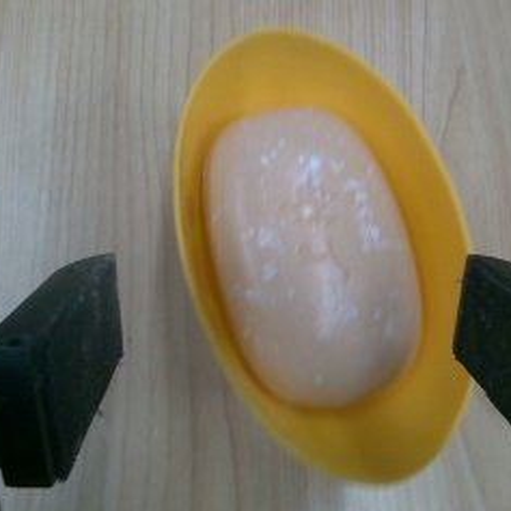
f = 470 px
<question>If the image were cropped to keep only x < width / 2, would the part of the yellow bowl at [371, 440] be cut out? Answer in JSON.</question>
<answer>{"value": "yes"}</answer>
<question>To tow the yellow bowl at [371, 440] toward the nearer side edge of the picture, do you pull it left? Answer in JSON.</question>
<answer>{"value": "no"}</answer>
